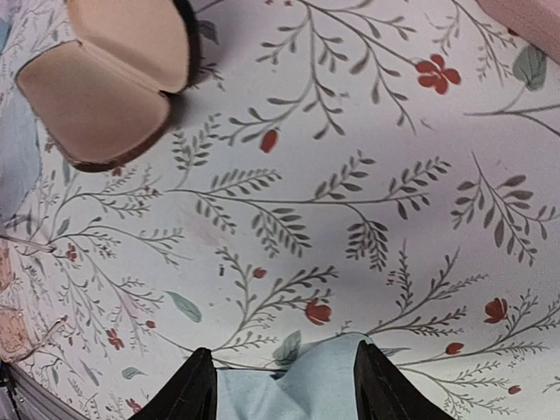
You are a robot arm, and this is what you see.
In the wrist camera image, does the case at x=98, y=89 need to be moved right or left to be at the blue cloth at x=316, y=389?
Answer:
Right.
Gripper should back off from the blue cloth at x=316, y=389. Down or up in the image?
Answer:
Up.
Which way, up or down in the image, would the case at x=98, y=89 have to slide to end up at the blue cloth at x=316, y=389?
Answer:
Down.
